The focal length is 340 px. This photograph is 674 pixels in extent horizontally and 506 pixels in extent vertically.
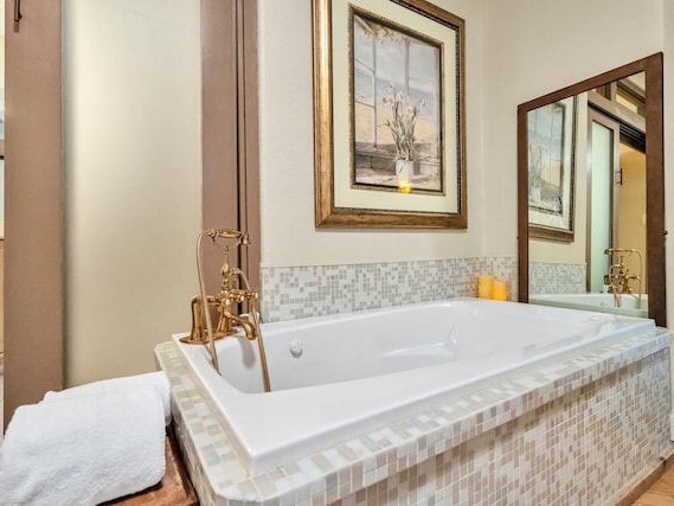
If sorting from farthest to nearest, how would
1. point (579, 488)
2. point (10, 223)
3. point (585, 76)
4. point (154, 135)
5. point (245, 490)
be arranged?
point (585, 76), point (154, 135), point (10, 223), point (579, 488), point (245, 490)

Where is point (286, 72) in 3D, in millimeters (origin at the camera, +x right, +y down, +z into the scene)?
(-220, -783, 1502)

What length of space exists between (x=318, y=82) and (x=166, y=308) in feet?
3.80

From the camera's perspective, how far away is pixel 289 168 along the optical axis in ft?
4.97

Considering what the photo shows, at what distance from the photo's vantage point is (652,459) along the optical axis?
1266 mm

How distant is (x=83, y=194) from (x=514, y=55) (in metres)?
2.28

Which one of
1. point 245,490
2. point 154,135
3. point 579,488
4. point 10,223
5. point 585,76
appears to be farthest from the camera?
point 585,76

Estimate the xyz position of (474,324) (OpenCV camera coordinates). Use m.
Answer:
(0.71, 0.37, 1.77)

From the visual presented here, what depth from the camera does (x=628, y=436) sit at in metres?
1.15

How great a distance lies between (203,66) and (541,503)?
1.83 m

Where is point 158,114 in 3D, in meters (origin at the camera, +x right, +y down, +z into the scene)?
(-0.69, -0.54, 1.35)

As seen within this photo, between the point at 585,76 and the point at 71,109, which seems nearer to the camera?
the point at 71,109

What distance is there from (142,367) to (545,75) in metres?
2.40

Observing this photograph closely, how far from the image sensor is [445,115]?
1996mm

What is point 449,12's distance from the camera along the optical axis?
6.59ft

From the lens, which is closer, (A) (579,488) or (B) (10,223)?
(A) (579,488)

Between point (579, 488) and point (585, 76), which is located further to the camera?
point (585, 76)

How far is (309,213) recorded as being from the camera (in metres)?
1.57

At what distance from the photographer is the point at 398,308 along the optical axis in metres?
1.69

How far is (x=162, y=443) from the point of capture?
0.70 metres

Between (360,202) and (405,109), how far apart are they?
59 centimetres

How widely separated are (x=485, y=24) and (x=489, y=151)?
0.79 meters

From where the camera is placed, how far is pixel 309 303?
5.12 ft
